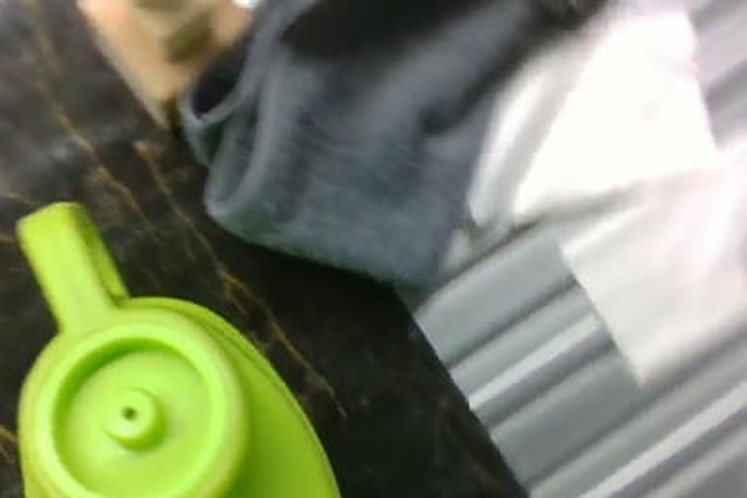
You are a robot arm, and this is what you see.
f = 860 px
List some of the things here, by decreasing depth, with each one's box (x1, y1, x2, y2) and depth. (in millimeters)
white paper: [469, 6, 718, 228]; 478 mm
gray cloth: [180, 0, 592, 285]; 425 mm
wooden block: [79, 0, 249, 128]; 407 mm

